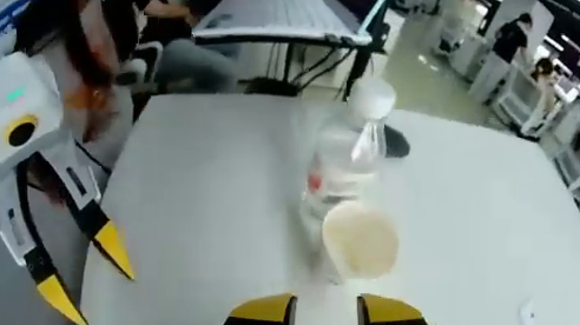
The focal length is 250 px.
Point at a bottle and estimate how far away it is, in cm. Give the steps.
Location: (349, 153)
Edge pixels: (317, 139), (382, 157)
Size in the image = √((382 − 317)² + (157 − 139)²) = 67 px
True size ≈ 5.5 cm
Depth = focal length × true size / size in the image = 250 × 5.5 / 67 = 20.5 cm
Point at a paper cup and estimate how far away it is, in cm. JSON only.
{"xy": [360, 236], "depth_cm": 20.4}
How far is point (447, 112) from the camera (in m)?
2.242
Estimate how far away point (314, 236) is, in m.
0.279
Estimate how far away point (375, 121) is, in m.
0.175
